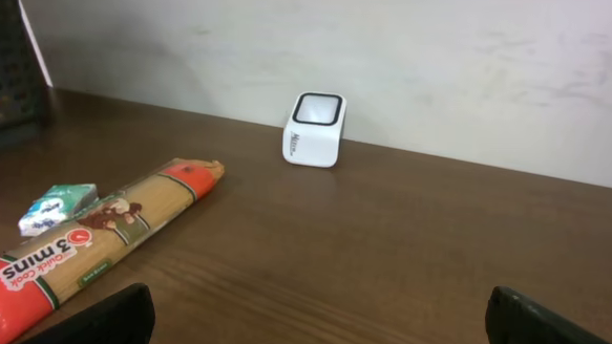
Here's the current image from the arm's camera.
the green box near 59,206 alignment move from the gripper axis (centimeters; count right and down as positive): -28.8, 11.2
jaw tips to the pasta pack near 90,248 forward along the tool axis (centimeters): 18.7
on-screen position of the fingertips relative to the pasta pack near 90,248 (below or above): below
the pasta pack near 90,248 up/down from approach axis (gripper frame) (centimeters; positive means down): 12.0
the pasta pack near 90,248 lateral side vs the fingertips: left
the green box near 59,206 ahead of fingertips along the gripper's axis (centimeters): 25.3
